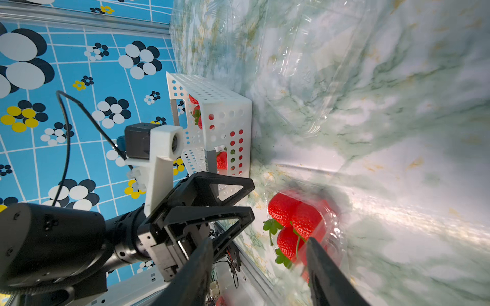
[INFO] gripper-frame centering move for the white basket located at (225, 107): Left by 3.7 cm; up by 3.6 cm
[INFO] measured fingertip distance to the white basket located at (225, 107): 16.4 cm
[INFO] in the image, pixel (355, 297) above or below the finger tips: Below
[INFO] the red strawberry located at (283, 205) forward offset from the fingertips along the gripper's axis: 8.6 cm
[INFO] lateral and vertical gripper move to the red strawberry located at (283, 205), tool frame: Right by 3.4 cm; down by 5.2 cm
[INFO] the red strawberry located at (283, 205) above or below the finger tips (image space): Above
